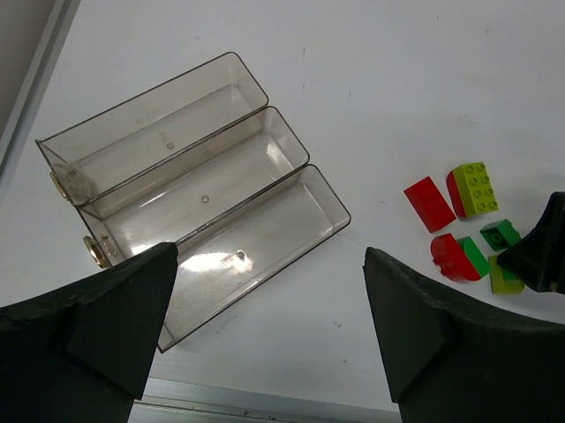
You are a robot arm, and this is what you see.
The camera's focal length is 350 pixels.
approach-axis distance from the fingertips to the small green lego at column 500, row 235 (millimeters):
168
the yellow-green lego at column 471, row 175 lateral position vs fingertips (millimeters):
right: 237
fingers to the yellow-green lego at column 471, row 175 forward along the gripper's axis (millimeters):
226
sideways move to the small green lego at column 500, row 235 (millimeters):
right: 273
